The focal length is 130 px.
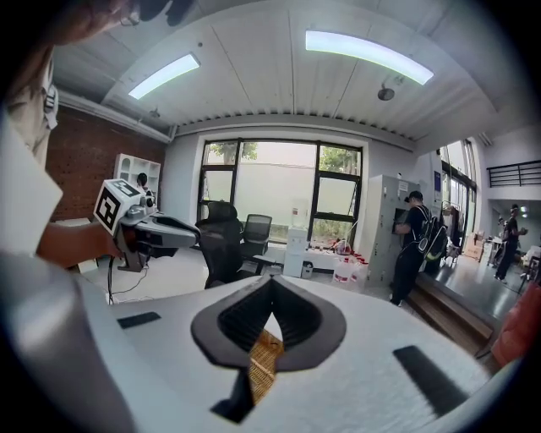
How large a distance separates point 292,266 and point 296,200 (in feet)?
3.55

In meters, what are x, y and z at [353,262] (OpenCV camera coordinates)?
(1.243, 0.737, 1.691)

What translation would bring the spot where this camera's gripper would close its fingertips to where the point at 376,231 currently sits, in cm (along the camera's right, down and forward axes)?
(160.2, 20.6, 152.2)

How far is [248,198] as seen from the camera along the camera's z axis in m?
2.71

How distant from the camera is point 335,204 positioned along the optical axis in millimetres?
2449

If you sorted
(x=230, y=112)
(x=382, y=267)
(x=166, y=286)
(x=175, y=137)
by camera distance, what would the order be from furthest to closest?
(x=175, y=137)
(x=230, y=112)
(x=382, y=267)
(x=166, y=286)

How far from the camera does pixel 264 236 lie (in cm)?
214.4

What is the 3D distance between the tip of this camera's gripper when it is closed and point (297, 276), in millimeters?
2181

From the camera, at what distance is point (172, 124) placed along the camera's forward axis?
7.517ft

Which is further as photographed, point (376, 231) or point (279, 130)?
point (279, 130)

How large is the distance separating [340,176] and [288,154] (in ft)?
3.82

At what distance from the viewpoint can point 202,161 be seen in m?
2.78

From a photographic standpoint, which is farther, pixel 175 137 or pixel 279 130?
pixel 175 137

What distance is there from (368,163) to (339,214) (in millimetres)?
1152

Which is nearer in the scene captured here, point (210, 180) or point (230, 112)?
point (230, 112)

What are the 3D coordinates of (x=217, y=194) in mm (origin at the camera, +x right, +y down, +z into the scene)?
(-1289, -460, 2846)

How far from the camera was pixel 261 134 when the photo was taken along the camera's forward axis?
237.2 centimetres

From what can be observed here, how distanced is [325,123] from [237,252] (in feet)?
8.35

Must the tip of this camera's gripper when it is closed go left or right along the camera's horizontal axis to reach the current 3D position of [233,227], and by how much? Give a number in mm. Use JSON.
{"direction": "left", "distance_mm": 383}

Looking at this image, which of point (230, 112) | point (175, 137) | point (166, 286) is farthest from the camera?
point (175, 137)

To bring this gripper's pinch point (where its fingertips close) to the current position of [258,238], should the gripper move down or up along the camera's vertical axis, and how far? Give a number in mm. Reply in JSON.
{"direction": "down", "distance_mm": 352}

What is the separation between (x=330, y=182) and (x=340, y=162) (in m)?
0.49

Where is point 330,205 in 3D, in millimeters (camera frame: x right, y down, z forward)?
(1193, -191, 2461)

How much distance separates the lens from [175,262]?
200.8 cm

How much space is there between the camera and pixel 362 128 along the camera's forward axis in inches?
72.65

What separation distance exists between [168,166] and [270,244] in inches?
127.77

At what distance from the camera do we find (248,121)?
2156 mm
